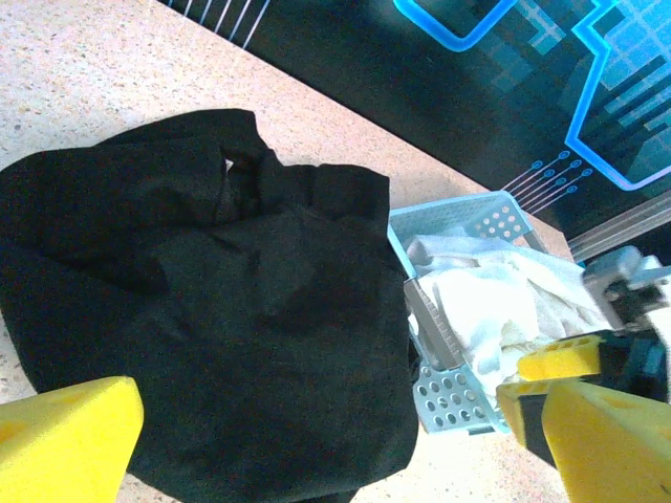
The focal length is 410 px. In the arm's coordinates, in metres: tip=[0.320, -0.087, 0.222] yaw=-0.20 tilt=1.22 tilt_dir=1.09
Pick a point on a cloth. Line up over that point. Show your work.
Cloth: pixel (503, 304)
Spot straight below the gripper: (154, 477)
Error right in the image ≈ 0.218 m
Error up in the image ≈ 0.136 m
Image right, in the arm's axes = (cos(yaw), sin(yaw)) = (cos(-0.20), sin(-0.20)) = (0.980, -0.199)
Image up, in the arm's axes = (-sin(yaw), cos(yaw)) = (0.199, 0.980)
Move = error right × image right + error up × image up = 0.218 × (0.980, -0.199) + 0.136 × (0.199, 0.980) = (0.241, 0.090) m
Target = tip + move = (0.320, -0.087) + (0.241, 0.090) = (0.561, 0.003) m
Length of the move = √(0.241² + 0.090²) = 0.257 m
Already lined up (within 0.02 m)? 0.257 ≥ 0.02, so no
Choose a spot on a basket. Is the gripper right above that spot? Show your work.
Basket: pixel (456, 398)
Spot straight below the gripper: (154, 477)
Error right in the image ≈ 0.227 m
Error up in the image ≈ 0.080 m
Image right, in the arm's axes = (cos(yaw), sin(yaw)) = (cos(-0.20), sin(-0.20)) = (0.980, -0.199)
Image up, in the arm's axes = (-sin(yaw), cos(yaw)) = (0.199, 0.980)
Move = error right × image right + error up × image up = 0.227 × (0.980, -0.199) + 0.080 × (0.199, 0.980) = (0.238, 0.033) m
Target = tip + move = (0.320, -0.087) + (0.238, 0.033) = (0.558, -0.054) m
Length of the move = √(0.238² + 0.033²) = 0.240 m
Lined up (within 0.02 m)? 0.240 ≥ 0.02, so no
